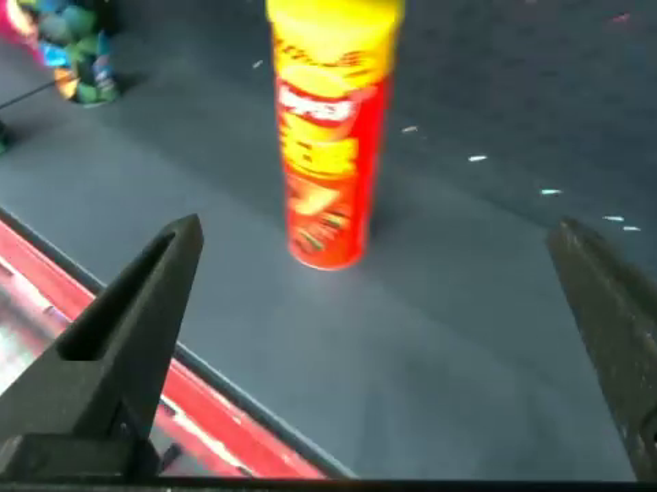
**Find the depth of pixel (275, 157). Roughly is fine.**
Depth: 18in.

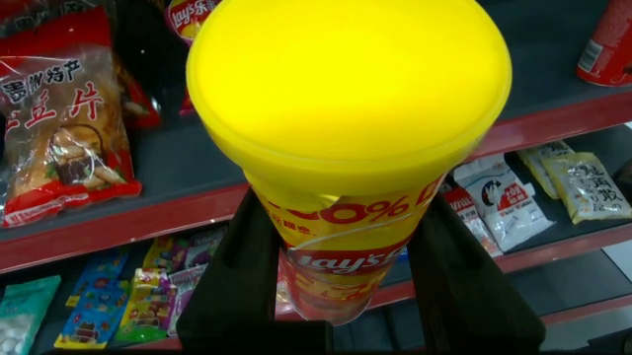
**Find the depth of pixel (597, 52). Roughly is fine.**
Depth: 15in.

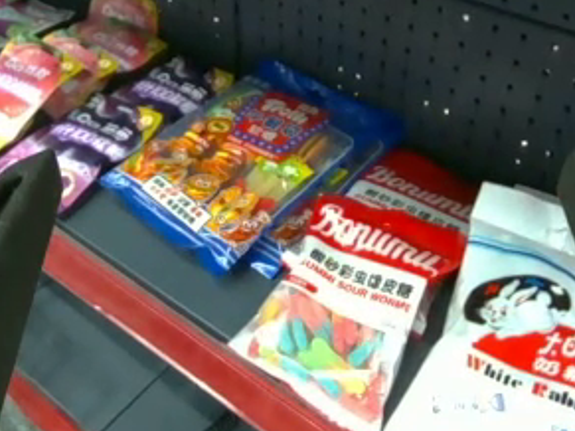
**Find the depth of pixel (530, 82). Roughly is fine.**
Depth: 21in.

